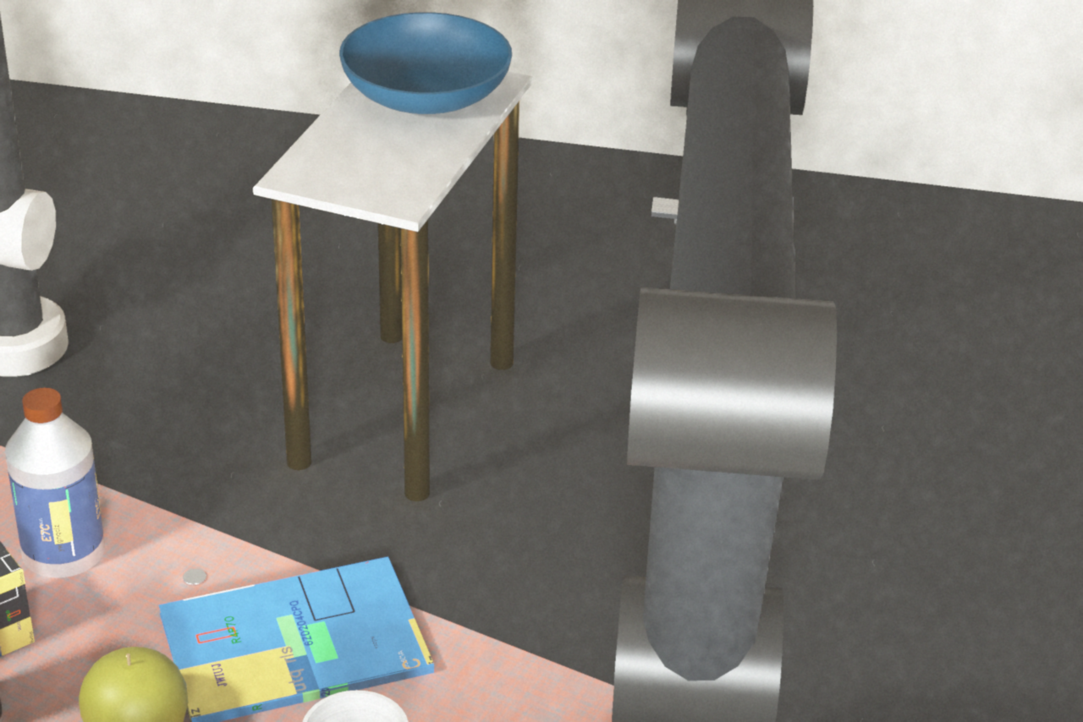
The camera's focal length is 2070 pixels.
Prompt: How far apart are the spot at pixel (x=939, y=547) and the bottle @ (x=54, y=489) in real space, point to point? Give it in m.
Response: ~0.75 m

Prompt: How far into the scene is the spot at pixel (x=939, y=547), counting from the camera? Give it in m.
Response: ~1.79 m

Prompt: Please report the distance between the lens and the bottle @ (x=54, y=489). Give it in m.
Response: ~1.67 m

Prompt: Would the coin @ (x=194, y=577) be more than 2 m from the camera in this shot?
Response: no

